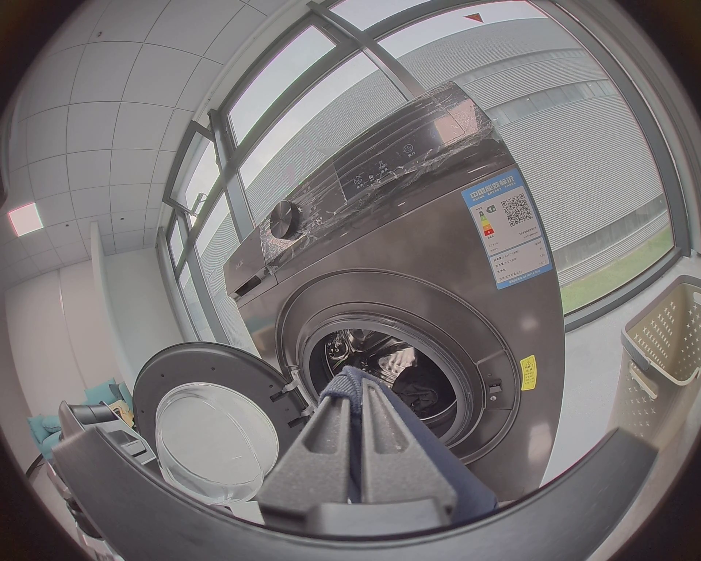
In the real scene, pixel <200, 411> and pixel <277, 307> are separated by 30.0 centimetres, point to point.
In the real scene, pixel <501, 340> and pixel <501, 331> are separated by 1.2 centimetres, point to point.
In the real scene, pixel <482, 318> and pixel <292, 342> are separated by 34.0 centimetres, point to point.
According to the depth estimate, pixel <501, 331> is 17.9 centimetres from the camera.
